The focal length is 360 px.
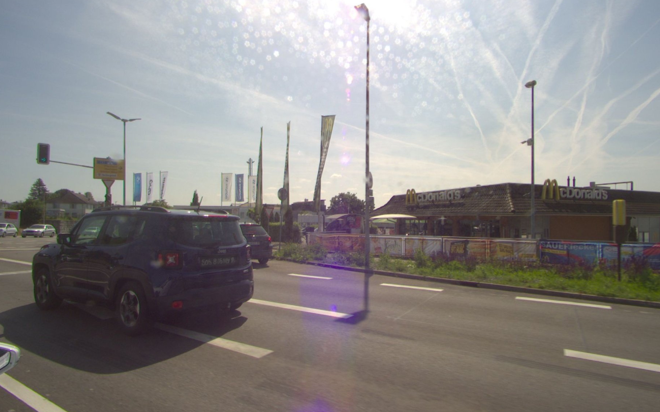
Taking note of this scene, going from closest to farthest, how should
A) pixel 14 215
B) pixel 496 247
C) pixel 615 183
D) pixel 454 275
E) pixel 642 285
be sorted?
pixel 642 285 < pixel 454 275 < pixel 496 247 < pixel 615 183 < pixel 14 215

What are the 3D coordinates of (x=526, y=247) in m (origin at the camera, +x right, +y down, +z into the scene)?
(8.38, 1.69, 15.02)

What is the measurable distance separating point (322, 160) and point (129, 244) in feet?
67.7

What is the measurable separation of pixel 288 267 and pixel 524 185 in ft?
54.1

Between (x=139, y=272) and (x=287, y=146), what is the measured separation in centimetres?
2313

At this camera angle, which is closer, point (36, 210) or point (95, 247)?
point (95, 247)

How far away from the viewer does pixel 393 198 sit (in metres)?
32.6

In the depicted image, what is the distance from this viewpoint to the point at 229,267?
15.7ft

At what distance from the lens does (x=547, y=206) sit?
2031 cm

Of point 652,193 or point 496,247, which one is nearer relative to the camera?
point 496,247

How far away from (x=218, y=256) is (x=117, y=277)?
1.48m

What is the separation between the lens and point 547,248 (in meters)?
14.6

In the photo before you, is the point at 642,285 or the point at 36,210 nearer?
the point at 642,285

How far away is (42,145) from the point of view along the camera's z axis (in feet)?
78.8

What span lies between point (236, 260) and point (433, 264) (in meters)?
6.79

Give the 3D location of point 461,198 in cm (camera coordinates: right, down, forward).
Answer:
(877, -52, 2361)

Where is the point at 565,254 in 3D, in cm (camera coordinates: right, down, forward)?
(951, 188, 1424)

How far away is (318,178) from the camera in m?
25.5

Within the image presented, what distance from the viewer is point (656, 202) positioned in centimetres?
2619

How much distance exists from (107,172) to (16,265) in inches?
688

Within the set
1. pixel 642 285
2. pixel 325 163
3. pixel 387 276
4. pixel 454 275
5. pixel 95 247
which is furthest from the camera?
pixel 325 163

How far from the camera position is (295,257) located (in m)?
14.2

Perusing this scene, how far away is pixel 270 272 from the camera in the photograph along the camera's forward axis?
10.7 metres
